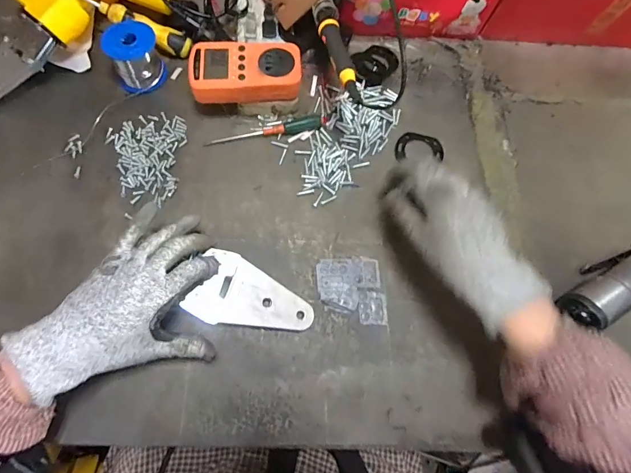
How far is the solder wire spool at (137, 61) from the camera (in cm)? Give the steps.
Endpoints: (114, 23), (154, 90)
True span: about 9.8 cm
Span in the image = sqrt((154 - 114)^2 + (90 - 23)^2) = 78 px
Focal length: about 380 px
Distance = focal length * true span / span in the image = 380 * 9.8 / 78 = 47.7 cm
